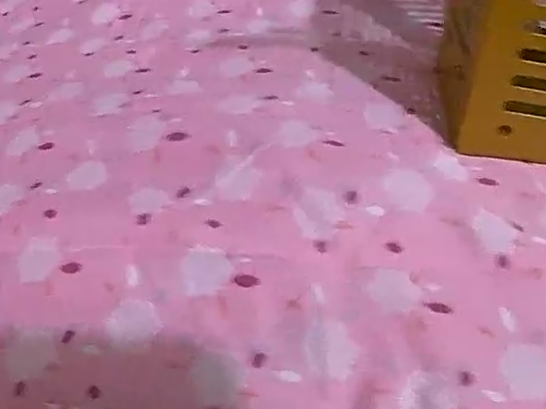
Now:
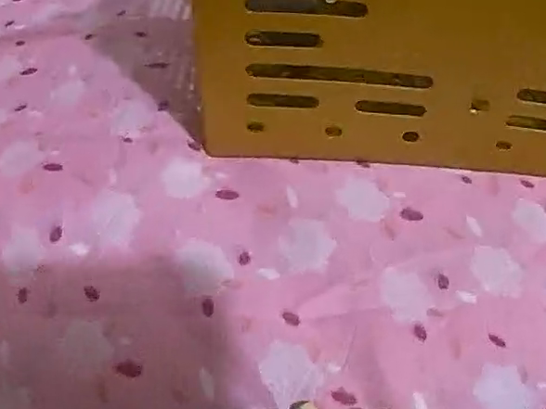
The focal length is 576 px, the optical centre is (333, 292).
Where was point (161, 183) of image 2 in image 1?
[434, 167]
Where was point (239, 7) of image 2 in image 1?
[519, 28]
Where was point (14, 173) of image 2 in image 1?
[294, 145]
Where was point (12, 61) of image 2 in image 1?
[242, 60]
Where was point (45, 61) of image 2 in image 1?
[277, 64]
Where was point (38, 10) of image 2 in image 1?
[249, 23]
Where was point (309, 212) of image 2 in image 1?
out of view
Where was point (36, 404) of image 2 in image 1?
[359, 336]
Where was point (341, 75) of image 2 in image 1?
out of view
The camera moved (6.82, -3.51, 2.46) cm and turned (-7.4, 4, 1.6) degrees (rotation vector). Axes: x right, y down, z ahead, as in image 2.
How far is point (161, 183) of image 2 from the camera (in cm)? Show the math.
In image 1: (434, 167)
Lens distortion: too large to triangulate
Depth by eye ≈ 16.0 cm
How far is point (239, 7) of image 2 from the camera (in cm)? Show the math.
In image 1: (519, 28)
Lens distortion: too large to triangulate
Depth by eye ≈ 12.7 cm
